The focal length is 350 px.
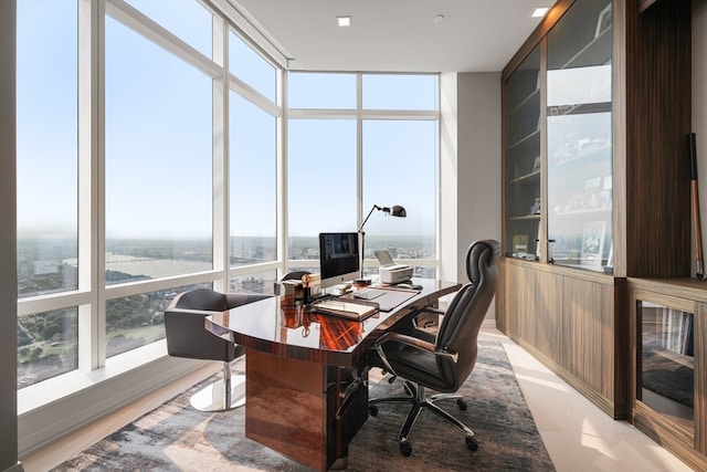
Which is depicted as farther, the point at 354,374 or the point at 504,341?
the point at 504,341

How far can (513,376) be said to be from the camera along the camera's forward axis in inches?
116

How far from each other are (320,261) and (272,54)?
10.3ft

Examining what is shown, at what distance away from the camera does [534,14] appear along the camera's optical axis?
320 cm

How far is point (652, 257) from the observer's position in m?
2.25

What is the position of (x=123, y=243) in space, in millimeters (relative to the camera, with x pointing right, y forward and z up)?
(-1758, 2641, -59)

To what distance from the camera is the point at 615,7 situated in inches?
91.7

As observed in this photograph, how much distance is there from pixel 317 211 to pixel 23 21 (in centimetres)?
318

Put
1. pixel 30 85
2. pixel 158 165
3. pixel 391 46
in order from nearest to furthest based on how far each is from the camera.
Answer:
1. pixel 30 85
2. pixel 158 165
3. pixel 391 46

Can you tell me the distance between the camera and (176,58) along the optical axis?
311 cm

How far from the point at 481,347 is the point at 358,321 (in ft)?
7.89

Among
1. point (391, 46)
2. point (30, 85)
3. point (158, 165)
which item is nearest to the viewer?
point (30, 85)

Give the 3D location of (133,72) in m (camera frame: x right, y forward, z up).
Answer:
(-1.74, 2.72, 1.29)

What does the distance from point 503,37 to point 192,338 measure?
13.0 ft

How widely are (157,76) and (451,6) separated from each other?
104 inches

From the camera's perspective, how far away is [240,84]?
150 inches

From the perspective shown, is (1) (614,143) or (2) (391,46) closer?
(1) (614,143)

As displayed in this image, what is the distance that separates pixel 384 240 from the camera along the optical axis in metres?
4.80

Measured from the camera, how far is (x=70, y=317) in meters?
2.30

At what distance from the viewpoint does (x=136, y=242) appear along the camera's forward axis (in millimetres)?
2750

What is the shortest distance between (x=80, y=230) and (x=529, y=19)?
13.7 ft

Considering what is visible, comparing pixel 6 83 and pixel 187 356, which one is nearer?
pixel 6 83

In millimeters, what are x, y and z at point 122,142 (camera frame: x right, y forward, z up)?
(-1770, 2646, 718)
